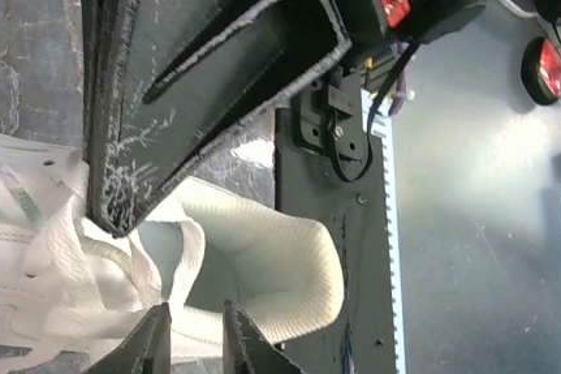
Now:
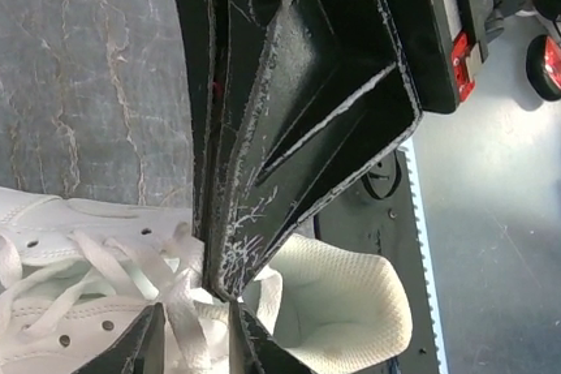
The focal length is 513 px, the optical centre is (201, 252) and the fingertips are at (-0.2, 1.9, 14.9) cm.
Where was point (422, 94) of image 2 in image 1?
[346, 16]
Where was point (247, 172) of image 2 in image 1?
[133, 85]
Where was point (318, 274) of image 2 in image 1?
[251, 238]
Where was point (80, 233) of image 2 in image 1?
out of view
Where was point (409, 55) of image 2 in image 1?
out of view
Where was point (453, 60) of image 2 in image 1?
out of view
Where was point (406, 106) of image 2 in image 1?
[327, 28]
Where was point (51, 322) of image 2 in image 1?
out of view
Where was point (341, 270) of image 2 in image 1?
[275, 234]
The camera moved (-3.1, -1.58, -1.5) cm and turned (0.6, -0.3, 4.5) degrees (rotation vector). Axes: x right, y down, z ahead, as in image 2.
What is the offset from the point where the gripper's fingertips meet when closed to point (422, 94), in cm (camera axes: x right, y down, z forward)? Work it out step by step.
Match in image 1: (346, 16)
Lens distortion: small
Without the rotation = (346, 16) rotated by (-0.6, 0.3, -4.5) degrees = (329, 11)
Shift in x = 329 − 422 = -93 px
Pixels from centre = 329 − 201 = 128 px
Depth = (focal length × move right − pixels from centre × move ahead) ÷ shift = (513 × (-3.1) − 128 × (-1.5)) ÷ (-93) = (-1590.3 − (-192)) ÷ (-93) = -1398.3 ÷ (-93) = 15.0 cm
Right of the camera = (x − centre x) × depth ÷ focal length = (422 − 201) × 15.0 ÷ 513 = 6.5 cm
Down from the camera = (y − centre y) × depth ÷ focal length = (94 − 252) × 15.0 ÷ 513 = -4.6 cm
Offset = (right, down, depth) − fingertips = (6.5, -4.6, 15.0) − (-0.2, 1.9, 14.9) = (6.7, -6.5, 0.1) cm
Would the fingertips close on that exact spot? no
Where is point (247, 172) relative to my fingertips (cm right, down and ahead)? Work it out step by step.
Match in image 1: (133, 85)
Lens distortion: small
Without the rotation = (133, 85) rotated by (-0.6, 0.3, -4.5) degrees = (123, 97)
Shift in x = 123 − 247 = -124 px
Pixels from centre = 123 − 201 = -78 px
Depth = (focal length × move right − pixels from centre × move ahead) ÷ shift = (513 × (-3.1) − (-78) × (-1.5)) ÷ (-124) = (-1590.3 − 117) ÷ (-124) = -1707.3 ÷ (-124) = 13.8 cm
Right of the camera = (x − centre x) × depth ÷ focal length = (247 − 201) × 13.8 ÷ 513 = 1.2 cm
Down from the camera = (y − centre y) × depth ÷ focal length = (172 − 252) × 13.8 ÷ 513 = -2.2 cm
Offset = (right, down, depth) − fingertips = (1.2, -2.2, 13.8) − (-0.2, 1.9, 14.9) = (1.4, -4.1, -1.1) cm
Would the fingertips close on that exact spot? no
